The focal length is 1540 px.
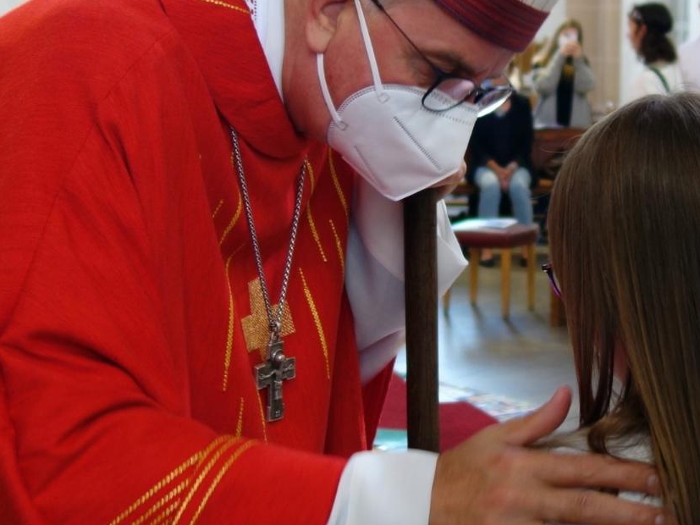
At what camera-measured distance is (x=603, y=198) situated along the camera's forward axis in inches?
53.7

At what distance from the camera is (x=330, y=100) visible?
1.84 meters

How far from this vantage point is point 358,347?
2.14 metres

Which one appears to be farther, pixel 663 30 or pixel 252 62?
pixel 663 30

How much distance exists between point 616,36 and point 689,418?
13.3 m

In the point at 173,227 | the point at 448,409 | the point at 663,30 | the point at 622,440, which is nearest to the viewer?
the point at 622,440

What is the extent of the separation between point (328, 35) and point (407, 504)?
659 millimetres

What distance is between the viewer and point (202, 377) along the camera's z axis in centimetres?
170

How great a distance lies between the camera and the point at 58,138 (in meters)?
1.53

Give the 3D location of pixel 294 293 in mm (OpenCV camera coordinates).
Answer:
(-68, 38, 1901)

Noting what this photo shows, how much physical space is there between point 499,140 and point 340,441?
8725mm

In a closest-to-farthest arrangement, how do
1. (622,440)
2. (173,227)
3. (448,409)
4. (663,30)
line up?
1. (622,440)
2. (173,227)
3. (448,409)
4. (663,30)

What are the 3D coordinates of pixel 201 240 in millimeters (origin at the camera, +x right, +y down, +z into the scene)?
(-162, -25, 1698)

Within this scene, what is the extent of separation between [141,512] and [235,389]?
356 mm

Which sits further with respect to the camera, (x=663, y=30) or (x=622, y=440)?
(x=663, y=30)

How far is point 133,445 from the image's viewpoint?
55.0 inches

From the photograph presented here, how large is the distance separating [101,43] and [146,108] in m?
0.08

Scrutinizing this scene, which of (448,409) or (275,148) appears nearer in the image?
(275,148)

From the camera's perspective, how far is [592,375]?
1.44m

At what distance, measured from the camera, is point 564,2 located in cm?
1431

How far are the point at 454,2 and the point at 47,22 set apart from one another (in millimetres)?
469

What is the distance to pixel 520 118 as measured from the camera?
10560mm

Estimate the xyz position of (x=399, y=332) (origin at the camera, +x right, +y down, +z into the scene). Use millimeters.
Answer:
(70, 98, 2167)
